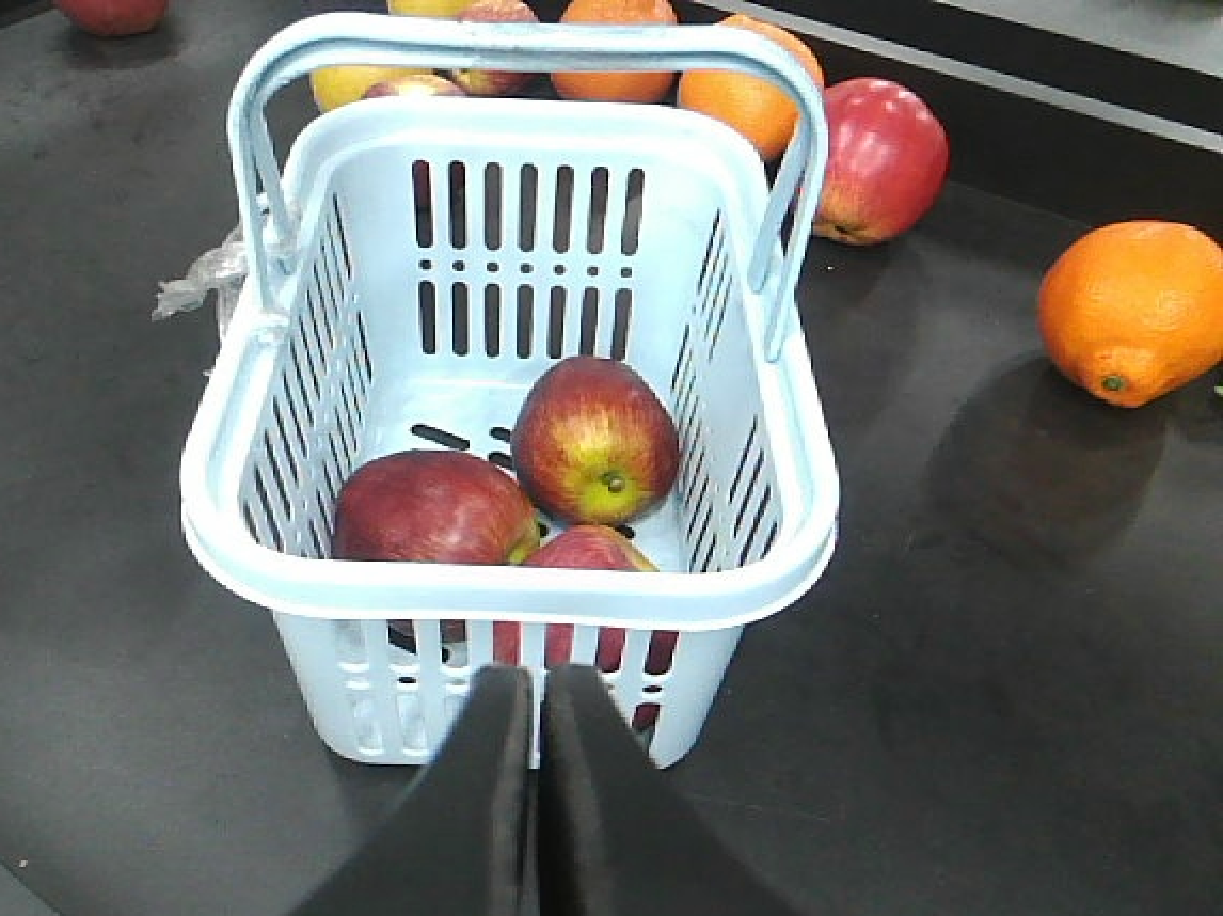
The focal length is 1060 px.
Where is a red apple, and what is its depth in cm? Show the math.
Position in the image: (888, 144)
Edges: (877, 242), (890, 82)
Span in the image = √((890 - 877)² + (242 - 82)²) = 161 px
Real span ≈ 9.1 cm
Distance from the camera = focal length · real span / span in the image = 1060 · 9.1 / 161 = 59.9 cm
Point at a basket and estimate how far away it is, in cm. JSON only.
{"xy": [442, 246], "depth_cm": 50.8}
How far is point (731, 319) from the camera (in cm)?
42.6
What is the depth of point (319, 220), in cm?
43.5
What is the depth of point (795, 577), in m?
0.303
